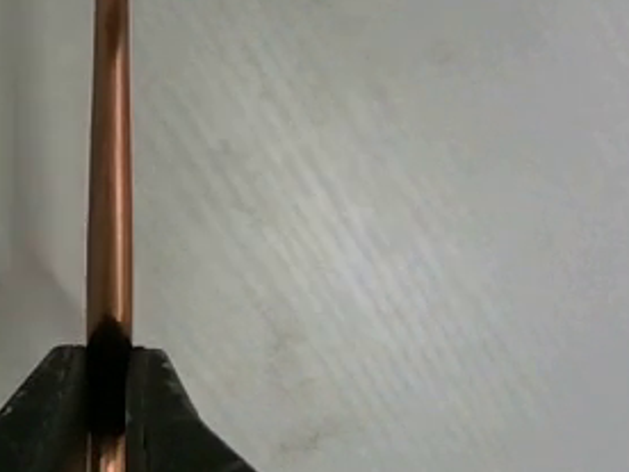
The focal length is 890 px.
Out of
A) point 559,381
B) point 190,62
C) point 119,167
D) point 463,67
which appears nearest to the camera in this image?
point 119,167

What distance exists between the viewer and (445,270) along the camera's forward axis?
0.193 meters

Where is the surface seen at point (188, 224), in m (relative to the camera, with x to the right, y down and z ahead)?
(-0.024, -0.002, 0.168)

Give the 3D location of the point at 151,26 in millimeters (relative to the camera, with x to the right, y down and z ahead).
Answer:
(-29, -38, 158)

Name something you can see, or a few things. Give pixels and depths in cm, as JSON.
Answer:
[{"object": "copper fork", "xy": [108, 44], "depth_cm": 13.9}]

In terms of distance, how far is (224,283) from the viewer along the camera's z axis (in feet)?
0.570

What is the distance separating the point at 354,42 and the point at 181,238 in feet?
0.163

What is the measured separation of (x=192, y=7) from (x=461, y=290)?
3.23 inches

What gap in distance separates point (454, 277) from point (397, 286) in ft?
0.043

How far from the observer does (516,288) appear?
0.658 ft

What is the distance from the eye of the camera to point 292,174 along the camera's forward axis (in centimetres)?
17.5

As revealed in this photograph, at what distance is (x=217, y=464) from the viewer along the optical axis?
9.0cm

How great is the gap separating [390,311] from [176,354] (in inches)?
1.81

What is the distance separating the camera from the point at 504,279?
19.9 cm

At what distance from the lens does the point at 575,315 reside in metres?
0.208

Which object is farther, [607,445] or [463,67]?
[607,445]

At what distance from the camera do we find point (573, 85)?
0.195 m

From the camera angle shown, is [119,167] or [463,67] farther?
[463,67]
